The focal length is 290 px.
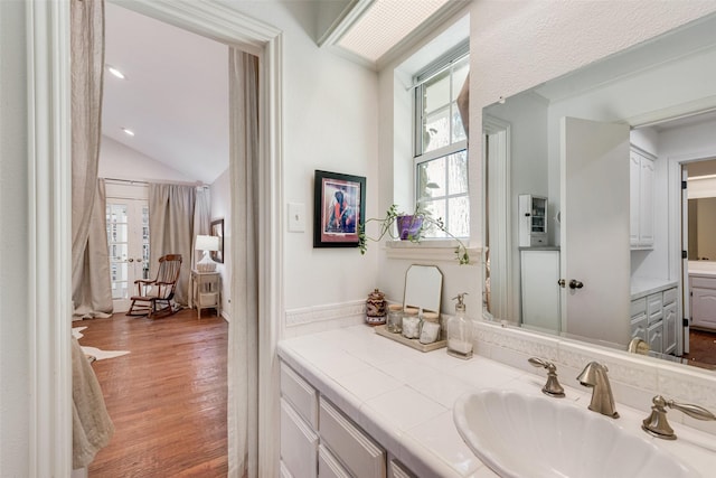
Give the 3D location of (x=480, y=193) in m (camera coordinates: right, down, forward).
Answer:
(0.50, -0.19, 1.18)

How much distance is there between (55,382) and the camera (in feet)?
2.72

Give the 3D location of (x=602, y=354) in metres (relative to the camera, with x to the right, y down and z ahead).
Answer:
(0.71, 0.34, 0.84)

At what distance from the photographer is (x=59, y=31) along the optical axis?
0.84 m

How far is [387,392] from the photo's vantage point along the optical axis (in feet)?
2.83

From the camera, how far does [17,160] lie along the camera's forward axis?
783 mm

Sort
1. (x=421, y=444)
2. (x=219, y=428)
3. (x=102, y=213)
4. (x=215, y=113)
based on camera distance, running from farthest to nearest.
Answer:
1. (x=102, y=213)
2. (x=215, y=113)
3. (x=219, y=428)
4. (x=421, y=444)

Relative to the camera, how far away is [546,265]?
102 centimetres

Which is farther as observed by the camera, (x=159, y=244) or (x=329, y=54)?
(x=159, y=244)

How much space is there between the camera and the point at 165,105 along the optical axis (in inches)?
138

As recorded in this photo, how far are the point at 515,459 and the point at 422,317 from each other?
60 centimetres

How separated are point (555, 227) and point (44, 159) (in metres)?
1.57

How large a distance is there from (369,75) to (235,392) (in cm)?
188

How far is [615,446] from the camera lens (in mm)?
664

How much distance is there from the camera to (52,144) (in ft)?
2.67

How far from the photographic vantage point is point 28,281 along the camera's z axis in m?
0.79

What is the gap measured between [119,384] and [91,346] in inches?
55.8

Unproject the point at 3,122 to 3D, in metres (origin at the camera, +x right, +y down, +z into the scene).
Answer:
(-0.94, -0.31, 0.77)

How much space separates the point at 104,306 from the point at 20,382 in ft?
17.5

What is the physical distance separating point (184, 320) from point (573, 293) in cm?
525

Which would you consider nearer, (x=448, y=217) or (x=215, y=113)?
(x=448, y=217)

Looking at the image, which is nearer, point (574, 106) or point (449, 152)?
point (574, 106)

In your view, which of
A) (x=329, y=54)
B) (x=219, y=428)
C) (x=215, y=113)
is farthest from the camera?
(x=215, y=113)
